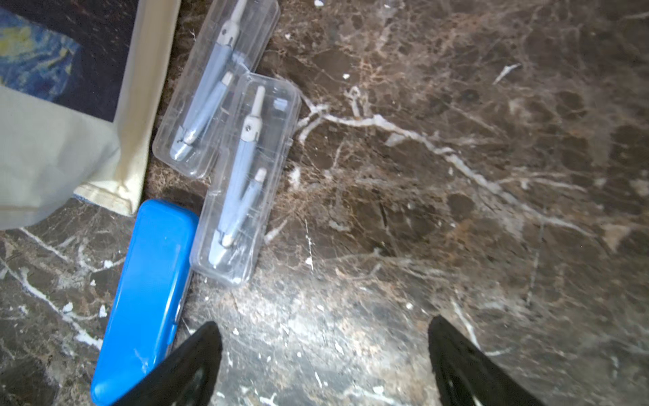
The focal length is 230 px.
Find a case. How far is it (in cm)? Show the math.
Pixel: (258, 138)
Edges: (213, 171), (276, 188)
Size in the image = sqrt((276 - 213)^2 + (188 - 171)^2) = 65 px
Actual size ≈ 4.9 cm
Depth = focal length * actual size / size in the image = 230 * 4.9 / 65 = 17.3 cm
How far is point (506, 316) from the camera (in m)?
0.142
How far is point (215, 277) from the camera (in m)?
0.163
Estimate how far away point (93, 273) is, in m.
0.200
